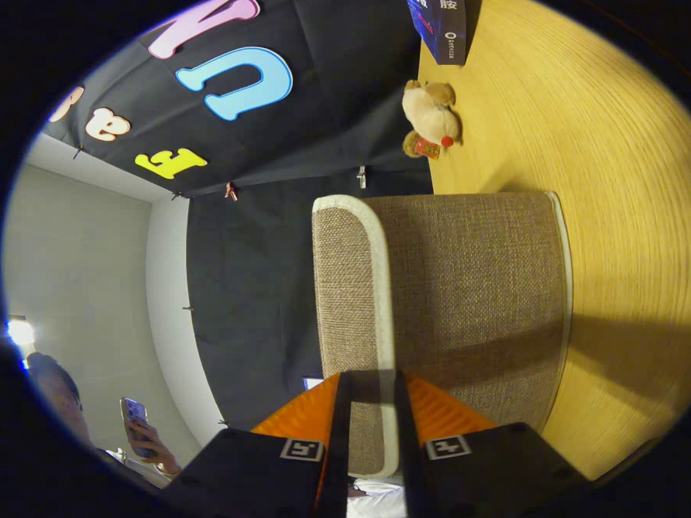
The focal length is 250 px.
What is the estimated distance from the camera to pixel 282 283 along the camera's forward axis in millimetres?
1148

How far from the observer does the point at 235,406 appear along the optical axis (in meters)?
1.224

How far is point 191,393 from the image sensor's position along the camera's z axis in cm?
135.8

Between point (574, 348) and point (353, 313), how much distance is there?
0.565 ft

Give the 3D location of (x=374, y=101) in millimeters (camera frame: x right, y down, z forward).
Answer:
(75, -590, 671)

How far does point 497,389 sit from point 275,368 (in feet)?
4.062

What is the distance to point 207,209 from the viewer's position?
1312mm

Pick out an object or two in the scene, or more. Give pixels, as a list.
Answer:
- wooden counter (631, 213)

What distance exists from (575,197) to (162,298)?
199.0 centimetres

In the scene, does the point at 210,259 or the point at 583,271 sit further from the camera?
the point at 210,259

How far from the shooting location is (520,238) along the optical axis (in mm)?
138

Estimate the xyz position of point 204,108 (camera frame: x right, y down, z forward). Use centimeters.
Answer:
(-47.1, -55.0, 57.5)

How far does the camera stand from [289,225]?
1.151 m

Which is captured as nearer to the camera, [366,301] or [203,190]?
[366,301]

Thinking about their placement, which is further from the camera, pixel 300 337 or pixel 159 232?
pixel 159 232

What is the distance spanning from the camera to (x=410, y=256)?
0.139m

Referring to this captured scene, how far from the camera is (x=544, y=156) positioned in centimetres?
14.3

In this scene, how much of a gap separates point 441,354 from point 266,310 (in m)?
1.147
